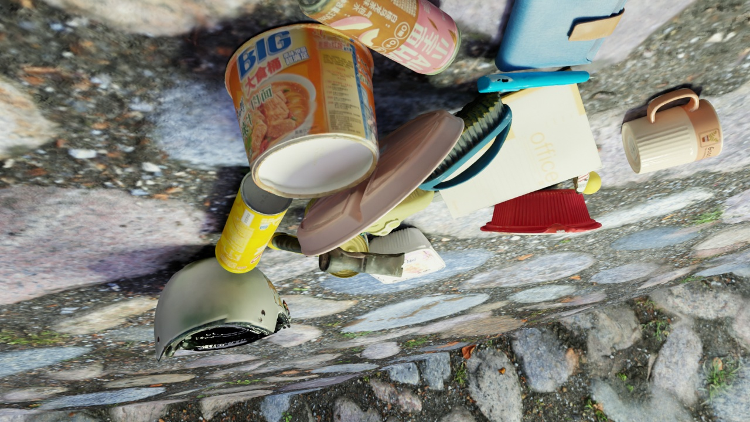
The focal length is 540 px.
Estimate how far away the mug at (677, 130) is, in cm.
75.4
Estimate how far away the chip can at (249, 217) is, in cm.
76.9
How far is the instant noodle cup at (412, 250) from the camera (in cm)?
105.5
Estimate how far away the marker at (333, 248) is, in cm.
101.5
